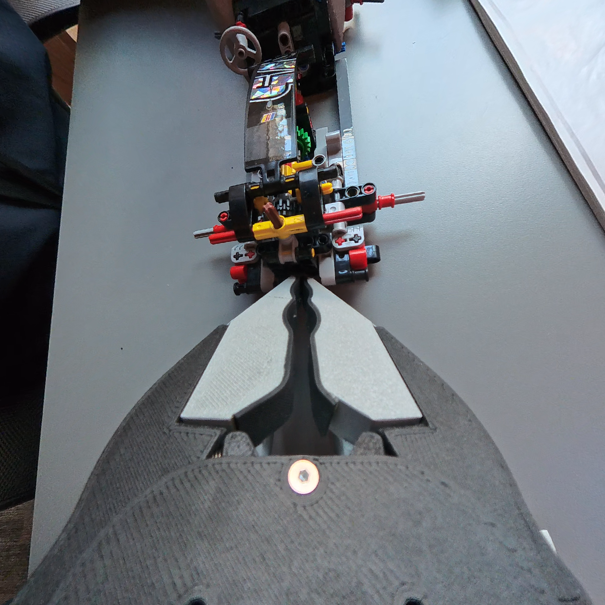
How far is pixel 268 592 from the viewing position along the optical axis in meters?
0.037

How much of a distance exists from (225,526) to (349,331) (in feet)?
0.211

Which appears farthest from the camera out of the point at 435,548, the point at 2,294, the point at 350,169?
the point at 2,294

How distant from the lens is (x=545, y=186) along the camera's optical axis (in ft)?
0.444

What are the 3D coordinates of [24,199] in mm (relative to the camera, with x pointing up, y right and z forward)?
(87, -233, 213)

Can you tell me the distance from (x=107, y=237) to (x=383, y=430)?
23.9 centimetres

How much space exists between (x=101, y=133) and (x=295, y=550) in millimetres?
329

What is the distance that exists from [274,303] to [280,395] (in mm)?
47

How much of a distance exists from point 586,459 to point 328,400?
0.125 m

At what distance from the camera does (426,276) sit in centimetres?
13.9

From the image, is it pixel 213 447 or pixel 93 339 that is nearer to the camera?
pixel 213 447

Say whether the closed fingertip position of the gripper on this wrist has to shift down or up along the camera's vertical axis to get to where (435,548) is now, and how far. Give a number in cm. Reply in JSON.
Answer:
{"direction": "down", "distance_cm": 5.4}

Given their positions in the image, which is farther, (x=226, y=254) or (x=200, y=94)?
(x=200, y=94)

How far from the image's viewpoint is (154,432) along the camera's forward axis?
0.200ft

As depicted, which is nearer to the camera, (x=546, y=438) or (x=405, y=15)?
(x=546, y=438)

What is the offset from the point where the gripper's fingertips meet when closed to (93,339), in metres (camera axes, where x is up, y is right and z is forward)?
(-0.041, -0.149, 0.029)

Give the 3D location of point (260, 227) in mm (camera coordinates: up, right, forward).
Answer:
(34, -19, 115)

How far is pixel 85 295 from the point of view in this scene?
194mm

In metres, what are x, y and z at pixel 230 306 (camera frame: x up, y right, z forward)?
(-0.003, -0.046, 0.163)

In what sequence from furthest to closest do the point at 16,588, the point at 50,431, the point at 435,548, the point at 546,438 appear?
the point at 16,588 → the point at 50,431 → the point at 546,438 → the point at 435,548

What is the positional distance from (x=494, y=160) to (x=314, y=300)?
0.443ft

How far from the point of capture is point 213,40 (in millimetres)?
226

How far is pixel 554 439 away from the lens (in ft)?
0.364

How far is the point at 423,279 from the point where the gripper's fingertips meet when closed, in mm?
68

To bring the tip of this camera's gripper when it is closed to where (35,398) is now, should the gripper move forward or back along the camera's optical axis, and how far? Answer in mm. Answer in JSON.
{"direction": "forward", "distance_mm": 62}

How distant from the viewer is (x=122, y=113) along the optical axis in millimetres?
232

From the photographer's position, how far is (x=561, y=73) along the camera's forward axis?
14.2 cm
